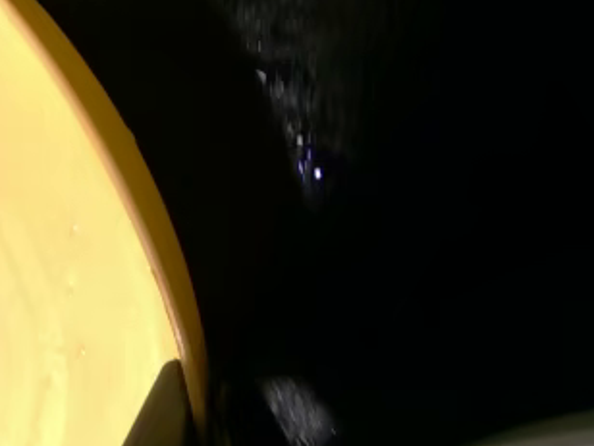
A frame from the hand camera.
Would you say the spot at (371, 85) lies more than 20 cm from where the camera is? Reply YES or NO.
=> NO
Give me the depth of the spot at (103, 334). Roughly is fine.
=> 10 cm
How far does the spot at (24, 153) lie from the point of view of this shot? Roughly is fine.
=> 10 cm
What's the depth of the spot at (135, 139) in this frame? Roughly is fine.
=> 10 cm
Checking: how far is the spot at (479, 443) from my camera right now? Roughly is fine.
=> 10 cm
